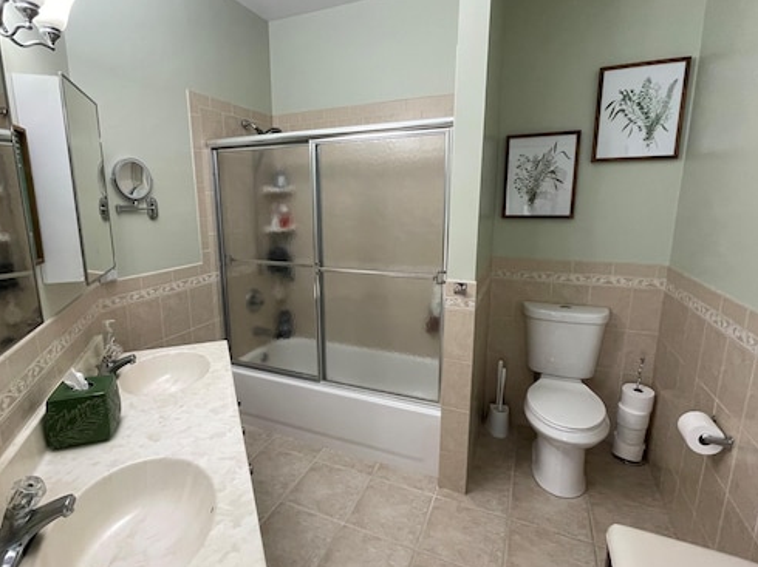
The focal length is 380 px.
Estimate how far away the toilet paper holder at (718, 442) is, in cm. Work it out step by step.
Endpoints: (698, 440), (733, 442)
True span ~ 11.3 cm
Apparent span = sqrt((733 - 698)**2 + (442 - 440)**2) = 35 px
Depth = focal length * true span / apparent span = 380 * 11.3 / 35 = 122.7 cm
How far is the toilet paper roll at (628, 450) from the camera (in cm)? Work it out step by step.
Endpoints: (611, 451), (645, 451)
True span ~ 17.3 cm
Apparent span = 645 - 611 = 34 px
Depth = focal length * true span / apparent span = 380 * 17.3 / 34 = 193.4 cm
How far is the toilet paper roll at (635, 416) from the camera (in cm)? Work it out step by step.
Endpoints: (616, 412), (649, 422)
True span ~ 17.1 cm
Apparent span = sqrt((649 - 616)**2 + (422 - 412)**2) = 34 px
Depth = focal length * true span / apparent span = 380 * 17.1 / 34 = 191.1 cm
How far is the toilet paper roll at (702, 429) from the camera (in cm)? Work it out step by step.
Endpoints: (683, 413), (717, 454)
True span ~ 18.0 cm
Apparent span = sqrt((717 - 683)**2 + (454 - 413)**2) = 53 px
Depth = focal length * true span / apparent span = 380 * 18.0 / 53 = 129.1 cm
